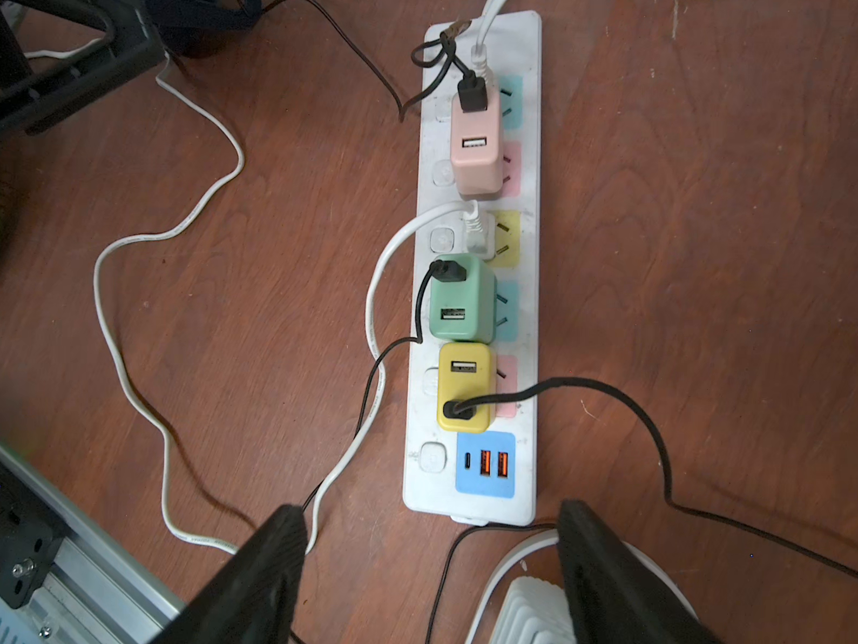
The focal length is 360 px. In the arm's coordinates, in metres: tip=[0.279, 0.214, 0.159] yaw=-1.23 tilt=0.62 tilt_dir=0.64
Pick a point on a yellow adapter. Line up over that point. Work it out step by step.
Yellow adapter: pixel (465, 387)
Where the gripper would land: (483, 444)
Error right in the image: about -0.007 m
Error up in the image: about 0.032 m
Image right, in the arm's axes = (cos(yaw), sin(yaw)) = (cos(-1.23), sin(-1.23)) = (0.334, -0.942)
Image up, in the arm's axes = (-sin(yaw), cos(yaw)) = (0.942, 0.334)
Move = error right * image right + error up * image up = -0.007 * (0.334, -0.942) + 0.032 * (0.942, 0.334) = (0.028, 0.017) m
New position = tip + move = (0.279, 0.214) + (0.028, 0.017) = (0.307, 0.231) m
Length of the move = sqrt(0.028^2 + 0.017^2) = 0.033 m
Lined up already (within 0.02 m)? 0.033 >= 0.02, so no
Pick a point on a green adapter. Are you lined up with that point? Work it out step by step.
Green adapter: pixel (463, 297)
Where the gripper would land: (483, 444)
Error right in the image: about -0.005 m
Error up in the image: about 0.072 m
Image right, in the arm's axes = (cos(yaw), sin(yaw)) = (cos(-1.23), sin(-1.23)) = (0.334, -0.942)
Image up, in the arm's axes = (-sin(yaw), cos(yaw)) = (0.942, 0.334)
Move = error right * image right + error up * image up = -0.005 * (0.334, -0.942) + 0.072 * (0.942, 0.334) = (0.066, 0.029) m
New position = tip + move = (0.279, 0.214) + (0.066, 0.029) = (0.345, 0.243) m
Length of the move = sqrt(0.066^2 + 0.029^2) = 0.072 m
Lined up (within 0.02 m)? 0.072 >= 0.02, so no
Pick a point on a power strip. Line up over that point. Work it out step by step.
Power strip: pixel (529, 269)
Where the gripper would land: (483, 444)
Error right in the image: about 0.028 m
Error up in the image: about 0.096 m
Image right, in the arm's axes = (cos(yaw), sin(yaw)) = (cos(-1.23), sin(-1.23)) = (0.334, -0.942)
Image up, in the arm's axes = (-sin(yaw), cos(yaw)) = (0.942, 0.334)
Move = error right * image right + error up * image up = 0.028 * (0.334, -0.942) + 0.096 * (0.942, 0.334) = (0.100, 0.006) m
New position = tip + move = (0.279, 0.214) + (0.100, 0.006) = (0.379, 0.220) m
Length of the move = sqrt(0.100^2 + 0.006^2) = 0.100 m
Lined up already (within 0.02 m)? 0.100 >= 0.02, so no
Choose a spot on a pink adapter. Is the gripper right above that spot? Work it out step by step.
Pink adapter: pixel (475, 146)
Where the gripper would land: (483, 444)
Error right in the image: about 0.001 m
Error up in the image: about 0.145 m
Image right, in the arm's axes = (cos(yaw), sin(yaw)) = (cos(-1.23), sin(-1.23)) = (0.334, -0.942)
Image up, in the arm's axes = (-sin(yaw), cos(yaw)) = (0.942, 0.334)
Move = error right * image right + error up * image up = 0.001 * (0.334, -0.942) + 0.145 * (0.942, 0.334) = (0.137, 0.047) m
New position = tip + move = (0.279, 0.214) + (0.137, 0.047) = (0.416, 0.261) m
Length of the move = sqrt(0.137^2 + 0.047^2) = 0.145 m
Lined up (within 0.02 m)? 0.145 >= 0.02, so no
